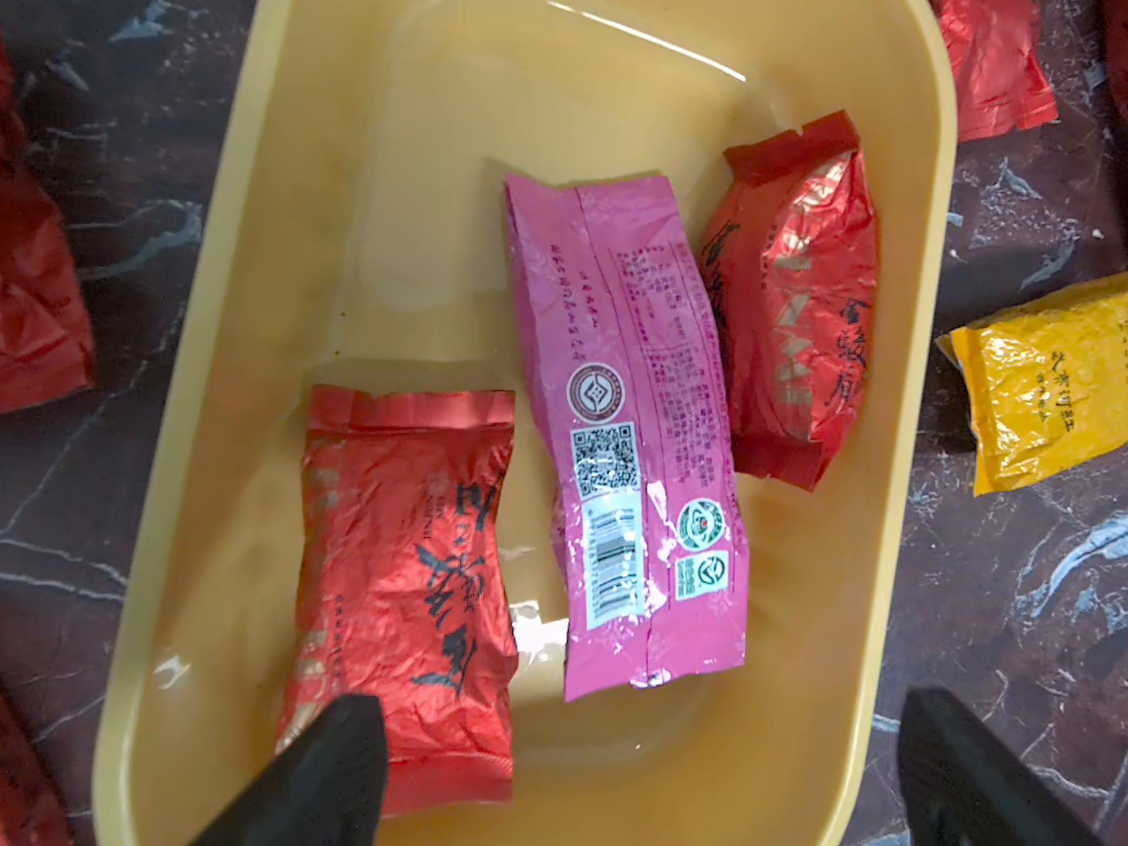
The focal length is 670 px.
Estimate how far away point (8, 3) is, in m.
0.171
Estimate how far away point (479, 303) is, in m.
0.201
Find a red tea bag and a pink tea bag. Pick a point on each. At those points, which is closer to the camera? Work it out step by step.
Red tea bag: pixel (405, 630), depth ~ 16.2 cm
Pink tea bag: pixel (612, 301), depth ~ 18.8 cm
Comparison: 16.2 < 18.8
Closer: red tea bag
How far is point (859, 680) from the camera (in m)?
0.169
